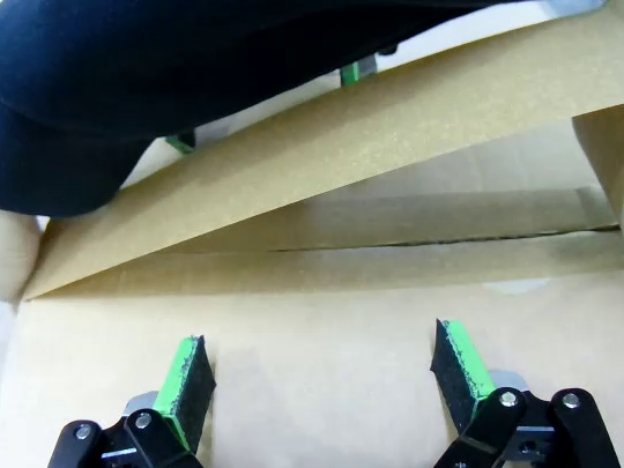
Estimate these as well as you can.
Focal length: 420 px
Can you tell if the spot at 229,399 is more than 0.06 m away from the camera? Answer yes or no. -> Yes
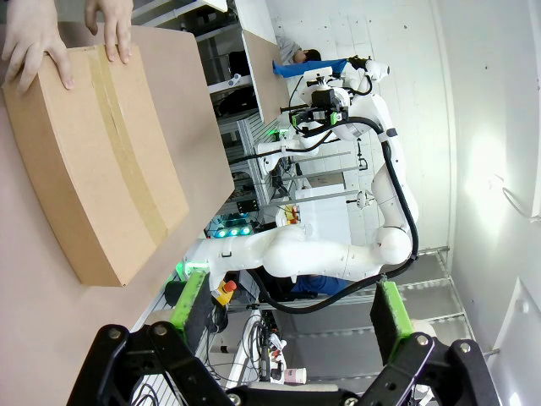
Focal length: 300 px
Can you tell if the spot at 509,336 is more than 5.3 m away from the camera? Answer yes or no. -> No
